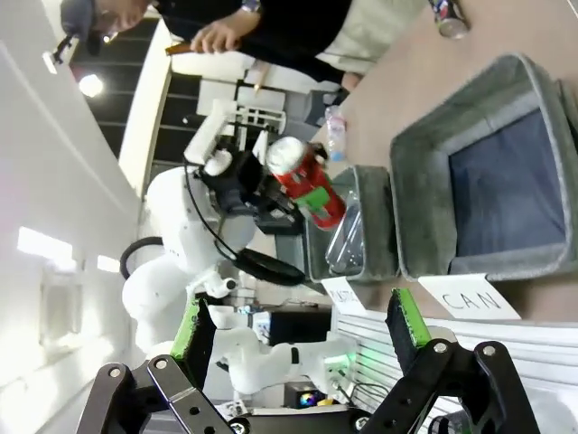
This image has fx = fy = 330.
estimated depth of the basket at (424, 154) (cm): 45.6
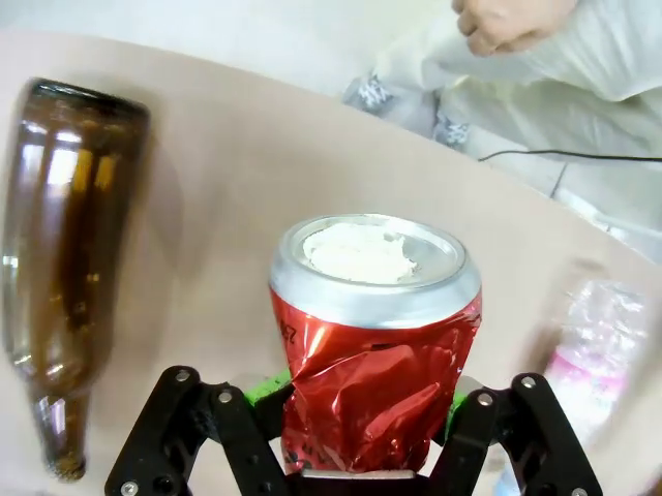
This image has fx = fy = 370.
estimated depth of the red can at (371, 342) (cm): 9.5
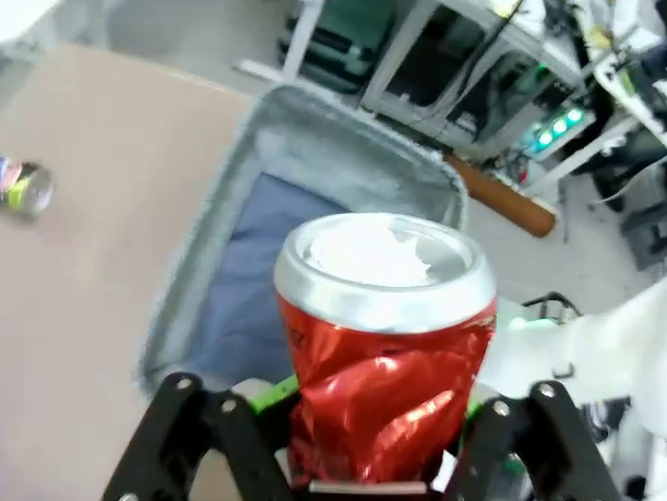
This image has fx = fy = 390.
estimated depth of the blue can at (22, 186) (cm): 28.2
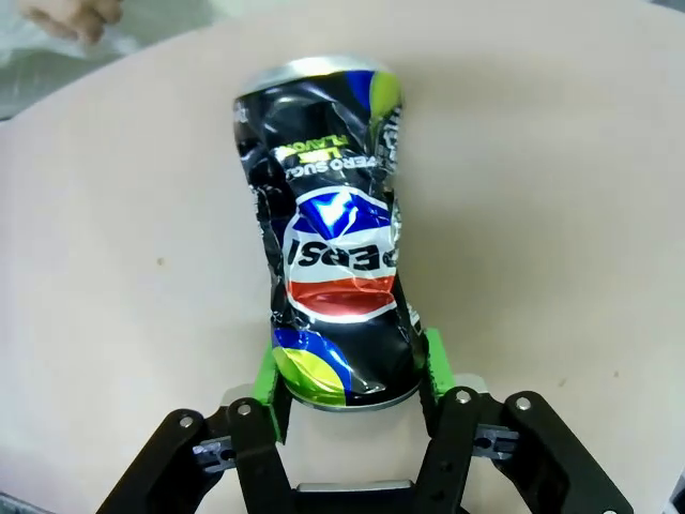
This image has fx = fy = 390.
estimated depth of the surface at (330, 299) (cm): 11.1
